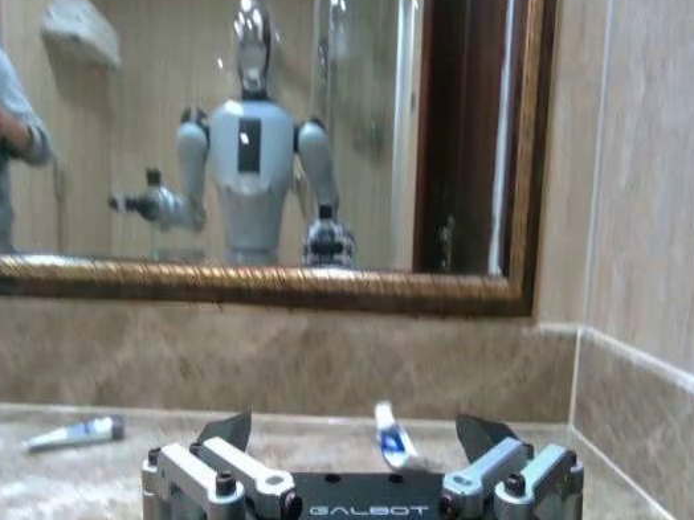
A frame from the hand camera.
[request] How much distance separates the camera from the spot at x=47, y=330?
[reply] 63.5 centimeters.
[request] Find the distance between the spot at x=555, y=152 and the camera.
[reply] 68.6 centimeters.
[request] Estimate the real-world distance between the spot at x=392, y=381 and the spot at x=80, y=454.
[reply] 44.4 centimeters.
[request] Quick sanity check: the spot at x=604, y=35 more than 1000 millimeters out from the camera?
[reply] No.
